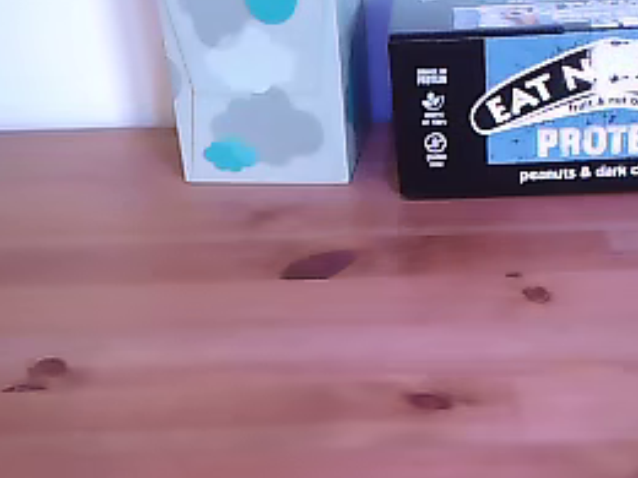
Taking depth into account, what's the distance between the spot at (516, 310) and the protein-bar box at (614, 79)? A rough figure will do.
roughly 16 cm
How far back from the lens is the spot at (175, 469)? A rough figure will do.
roughly 41 cm
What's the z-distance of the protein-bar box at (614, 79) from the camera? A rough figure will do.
roughly 58 cm
